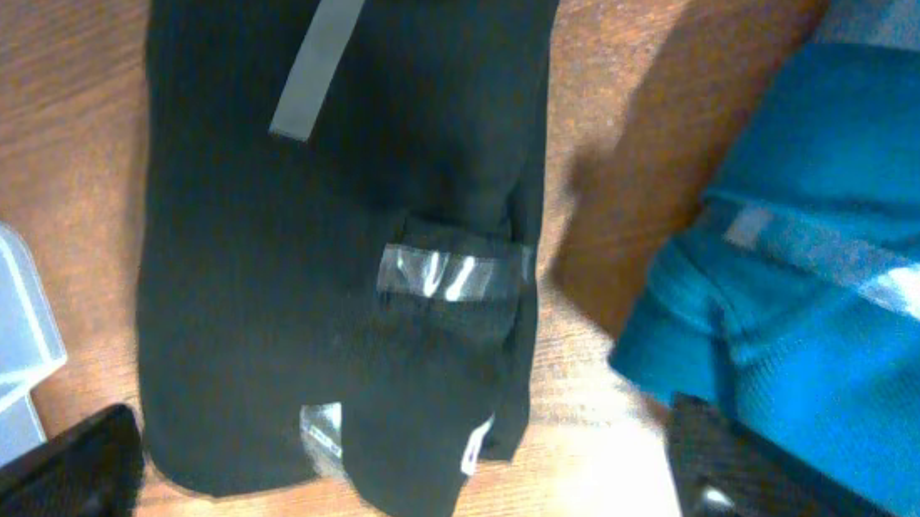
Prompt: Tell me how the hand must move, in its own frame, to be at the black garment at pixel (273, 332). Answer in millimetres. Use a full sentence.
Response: Measured from the fingertips in the end effector's frame, the black garment at pixel (273, 332) lies 34mm to the left, 27mm down and 70mm forward.

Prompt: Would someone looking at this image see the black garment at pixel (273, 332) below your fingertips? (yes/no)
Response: No.

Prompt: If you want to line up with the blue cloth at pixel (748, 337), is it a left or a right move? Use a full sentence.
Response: Relative to the gripper, the blue cloth at pixel (748, 337) is on the right.

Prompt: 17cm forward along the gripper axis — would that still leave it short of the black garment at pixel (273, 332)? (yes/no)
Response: no

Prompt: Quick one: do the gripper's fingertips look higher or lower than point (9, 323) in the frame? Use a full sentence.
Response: In the frame, the gripper's fingertips appear lower than point (9, 323).

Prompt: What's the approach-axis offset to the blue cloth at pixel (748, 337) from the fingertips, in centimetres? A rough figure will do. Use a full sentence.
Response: Counting only the direction the gripper points, the blue cloth at pixel (748, 337) is ahead of the jaw tips by 5cm.

